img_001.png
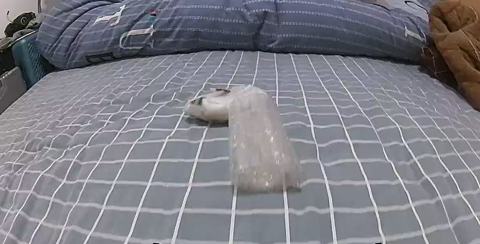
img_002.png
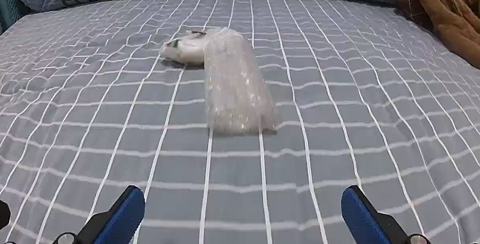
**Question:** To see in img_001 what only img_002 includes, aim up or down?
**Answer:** Down

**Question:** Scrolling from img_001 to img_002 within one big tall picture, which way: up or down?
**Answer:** Down

